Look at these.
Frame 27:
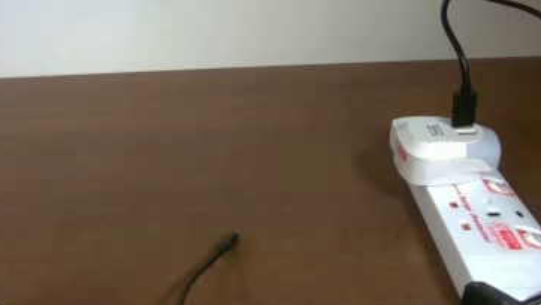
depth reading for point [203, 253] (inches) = 14
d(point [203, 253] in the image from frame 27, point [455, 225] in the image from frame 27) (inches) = 7
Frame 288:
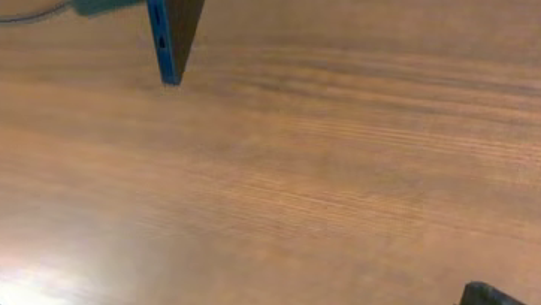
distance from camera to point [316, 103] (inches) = 14
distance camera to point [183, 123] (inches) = 15
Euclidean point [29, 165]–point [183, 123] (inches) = 6
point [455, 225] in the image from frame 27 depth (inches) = 13
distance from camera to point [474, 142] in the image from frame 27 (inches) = 14
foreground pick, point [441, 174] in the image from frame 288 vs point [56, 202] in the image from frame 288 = point [441, 174] in the image from frame 288
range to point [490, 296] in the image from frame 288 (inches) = 4
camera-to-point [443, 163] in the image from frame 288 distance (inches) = 13
